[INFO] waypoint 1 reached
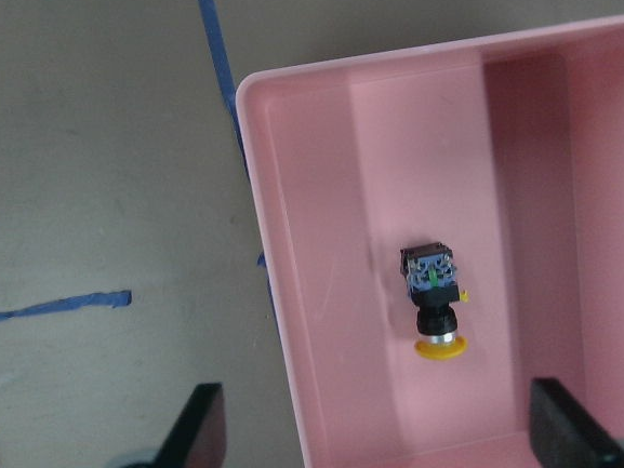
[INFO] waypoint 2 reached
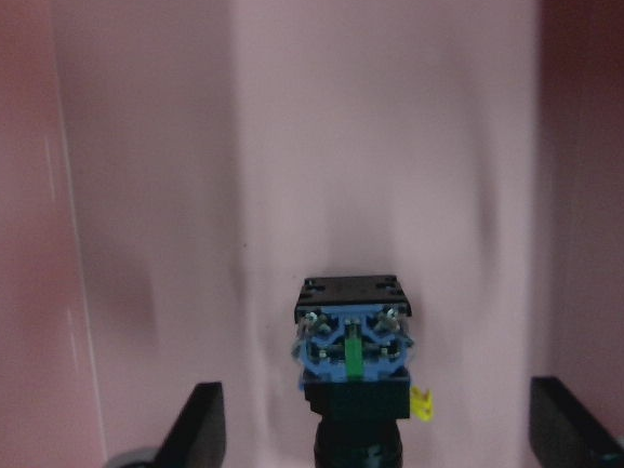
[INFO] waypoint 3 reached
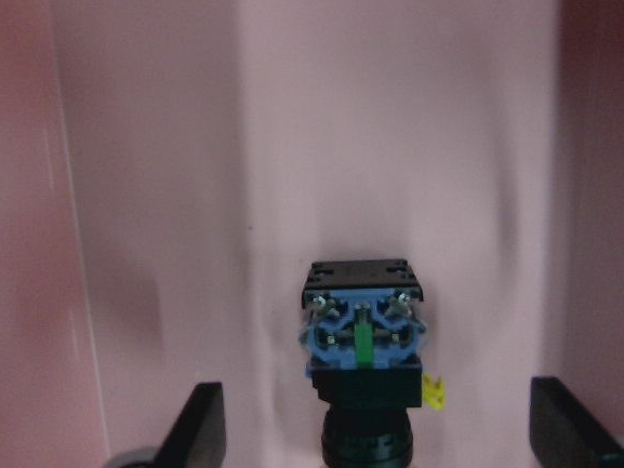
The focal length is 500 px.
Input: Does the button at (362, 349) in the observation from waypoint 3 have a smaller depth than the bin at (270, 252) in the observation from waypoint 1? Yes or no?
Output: Yes
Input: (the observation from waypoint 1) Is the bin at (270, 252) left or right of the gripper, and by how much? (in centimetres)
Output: left 4.8
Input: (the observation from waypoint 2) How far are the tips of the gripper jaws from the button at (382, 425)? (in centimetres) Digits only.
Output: 1.0
